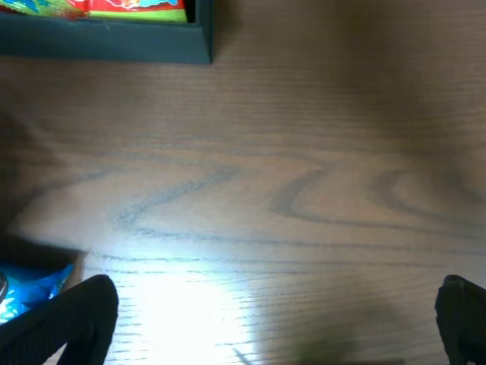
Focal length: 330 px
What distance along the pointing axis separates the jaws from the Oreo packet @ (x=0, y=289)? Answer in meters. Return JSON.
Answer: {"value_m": 0.110}
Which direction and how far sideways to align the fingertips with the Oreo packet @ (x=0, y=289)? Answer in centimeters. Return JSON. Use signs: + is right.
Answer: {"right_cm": -20.1}
